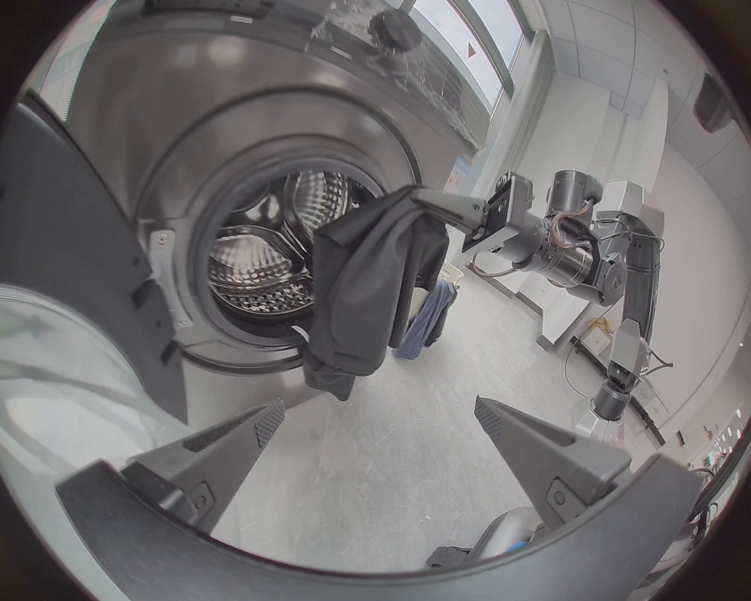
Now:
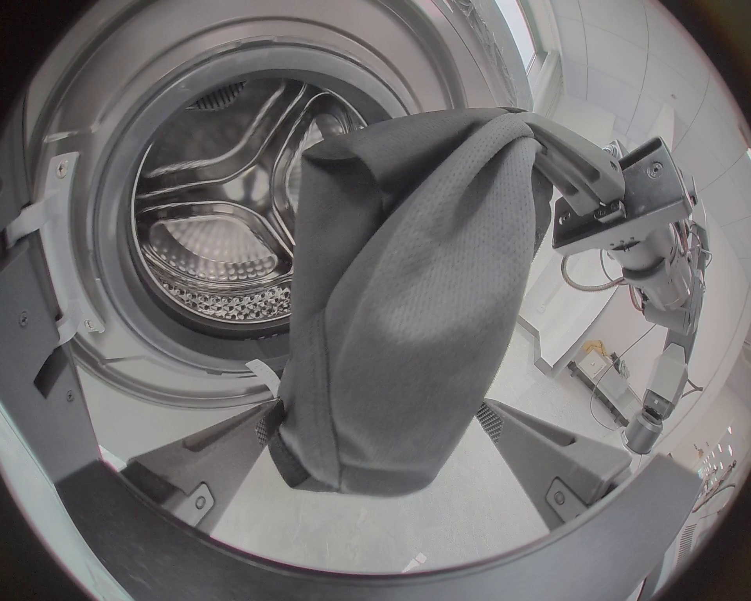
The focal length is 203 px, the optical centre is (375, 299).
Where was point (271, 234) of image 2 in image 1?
[284, 243]
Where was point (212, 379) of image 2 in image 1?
[258, 353]
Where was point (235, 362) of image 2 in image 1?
[274, 339]
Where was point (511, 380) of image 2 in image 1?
[511, 357]
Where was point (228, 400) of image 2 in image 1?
[268, 368]
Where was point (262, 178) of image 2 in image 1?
[274, 200]
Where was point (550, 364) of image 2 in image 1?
[552, 341]
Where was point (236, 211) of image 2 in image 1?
[257, 230]
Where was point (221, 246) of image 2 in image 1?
[246, 257]
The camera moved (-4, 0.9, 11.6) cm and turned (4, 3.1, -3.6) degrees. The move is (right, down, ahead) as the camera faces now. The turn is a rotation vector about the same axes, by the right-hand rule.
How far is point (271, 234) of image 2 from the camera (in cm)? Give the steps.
Match in image 1: (284, 243)
Lens distortion: too large to triangulate
Depth ≈ 41.1 cm
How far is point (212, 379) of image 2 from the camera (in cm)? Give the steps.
Match in image 1: (258, 353)
Lens distortion: too large to triangulate
Depth ≈ 18.1 cm
